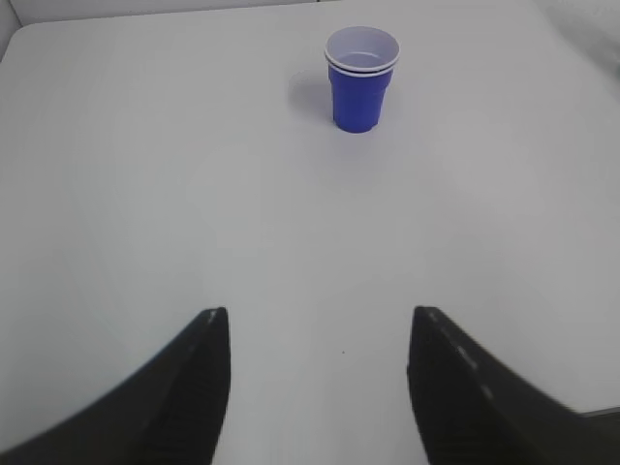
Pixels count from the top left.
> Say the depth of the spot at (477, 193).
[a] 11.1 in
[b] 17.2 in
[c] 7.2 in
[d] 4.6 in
[b]
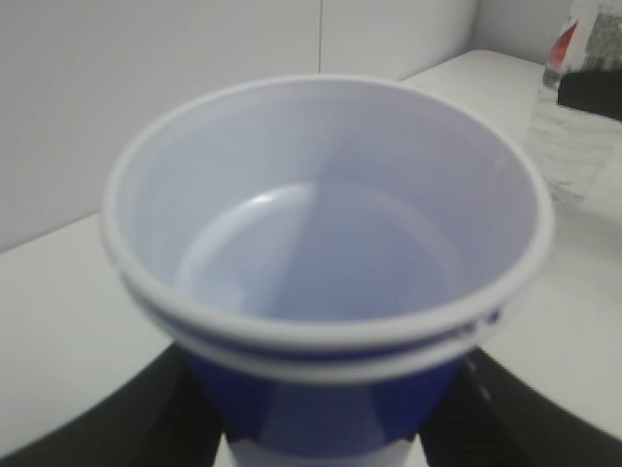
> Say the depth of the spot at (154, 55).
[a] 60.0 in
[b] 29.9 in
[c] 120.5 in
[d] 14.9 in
[d]
